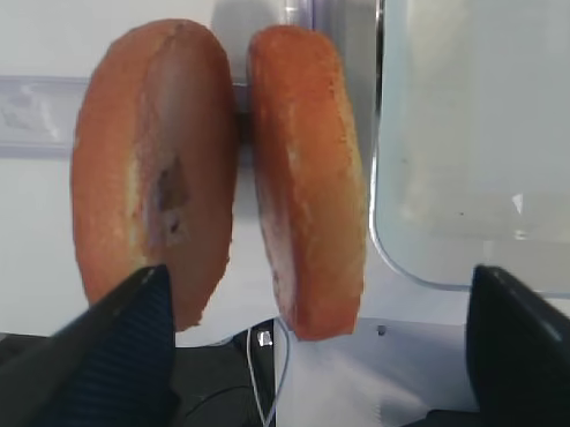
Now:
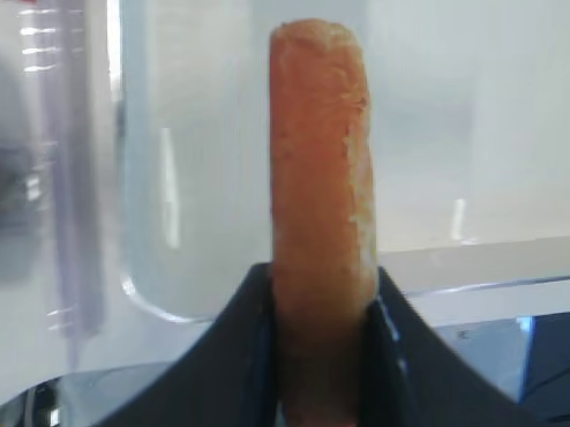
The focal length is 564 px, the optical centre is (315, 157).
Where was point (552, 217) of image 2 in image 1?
out of view
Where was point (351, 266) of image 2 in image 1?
moved
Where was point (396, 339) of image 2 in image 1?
on the gripper
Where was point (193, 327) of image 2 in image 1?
[426, 291]
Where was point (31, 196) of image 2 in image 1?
hidden
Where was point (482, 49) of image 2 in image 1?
out of view
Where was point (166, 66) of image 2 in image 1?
[434, 7]
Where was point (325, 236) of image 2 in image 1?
moved
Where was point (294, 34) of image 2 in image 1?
moved
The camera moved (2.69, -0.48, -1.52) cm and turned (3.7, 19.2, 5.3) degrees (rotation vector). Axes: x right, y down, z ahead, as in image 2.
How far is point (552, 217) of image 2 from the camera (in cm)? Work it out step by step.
Match in image 1: out of view, so can't triangulate
Depth by eye ≈ 28.7 cm
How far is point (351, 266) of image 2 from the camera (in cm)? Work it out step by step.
Match in image 1: it moved, so can't triangulate
Depth by eye ≈ 9.0 cm
